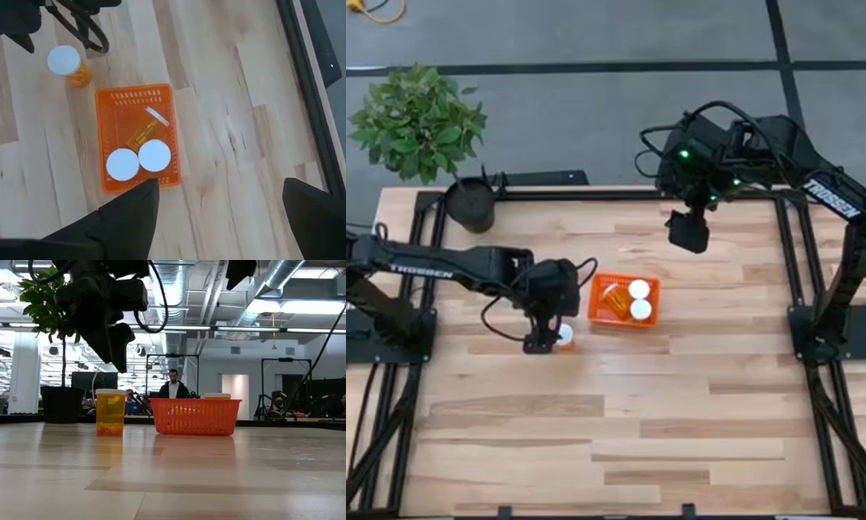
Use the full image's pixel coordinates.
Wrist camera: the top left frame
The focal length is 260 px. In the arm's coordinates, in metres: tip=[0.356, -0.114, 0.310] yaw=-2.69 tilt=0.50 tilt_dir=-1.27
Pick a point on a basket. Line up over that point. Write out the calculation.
Basket: pixel (106, 100)
Where the gripper would land: (187, 180)
Gap right in the picture ≈ -0.129 m
Gap up in the picture ≈ 0.121 m
Picture right, in the arm's axes = (cos(yaw), sin(yaw)) = (cos(-2.69), sin(-2.69)) = (-0.900, -0.436)
Picture up, in the arm's axes = (-sin(yaw), cos(yaw)) = (0.436, -0.900)
Move = gap right × picture right + gap up × picture up = -0.129 × (-0.900, -0.436) + 0.121 × (0.436, -0.900) = (0.169, -0.053) m
Target = tip + move = (0.356, -0.114) + (0.169, -0.053) = (0.525, -0.167) m
Length of the move = √(0.169² + (-0.053)²) = 0.177 m
Lined up before moving (within 0.02 m)? 0.177 ≥ 0.02, so no
